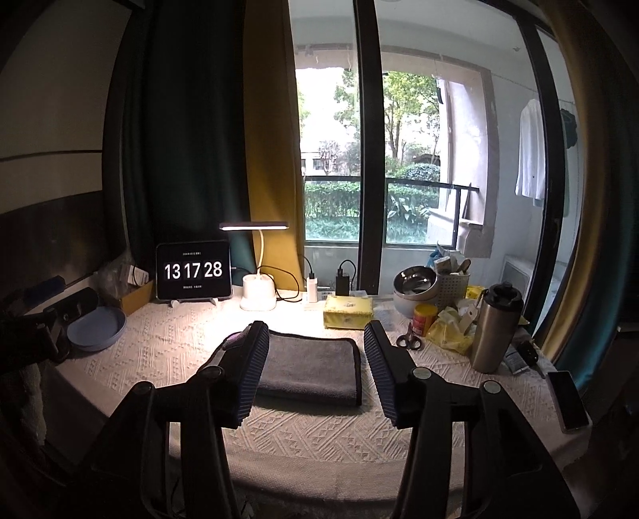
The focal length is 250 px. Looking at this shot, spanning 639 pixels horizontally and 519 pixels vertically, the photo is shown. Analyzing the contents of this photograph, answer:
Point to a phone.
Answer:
[567, 401]

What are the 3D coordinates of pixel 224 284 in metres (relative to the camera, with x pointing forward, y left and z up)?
(0.709, 0.279, -0.072)

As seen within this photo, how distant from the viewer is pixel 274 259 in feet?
2.307

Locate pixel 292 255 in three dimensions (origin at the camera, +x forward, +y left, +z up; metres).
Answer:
(0.688, 0.066, 0.016)

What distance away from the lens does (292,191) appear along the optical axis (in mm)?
613

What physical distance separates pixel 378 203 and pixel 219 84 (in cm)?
60.7

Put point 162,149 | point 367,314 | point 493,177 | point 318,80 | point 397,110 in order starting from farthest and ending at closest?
point 397,110 > point 493,177 > point 318,80 > point 162,149 > point 367,314

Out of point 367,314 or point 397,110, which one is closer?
point 367,314

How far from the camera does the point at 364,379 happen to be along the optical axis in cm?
41.1

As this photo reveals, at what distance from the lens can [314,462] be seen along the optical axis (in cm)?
25.1

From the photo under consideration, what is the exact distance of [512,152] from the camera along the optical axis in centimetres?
161.4

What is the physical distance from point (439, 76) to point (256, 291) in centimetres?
255.7

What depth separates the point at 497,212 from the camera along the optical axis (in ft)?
6.117

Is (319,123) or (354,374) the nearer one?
(354,374)

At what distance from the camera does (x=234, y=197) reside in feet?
2.128

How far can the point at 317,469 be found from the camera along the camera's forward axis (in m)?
0.240

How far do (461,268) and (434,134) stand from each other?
2.272 m

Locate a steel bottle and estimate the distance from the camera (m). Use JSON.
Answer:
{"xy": [493, 331], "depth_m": 0.346}

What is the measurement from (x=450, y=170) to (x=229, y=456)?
2927 mm
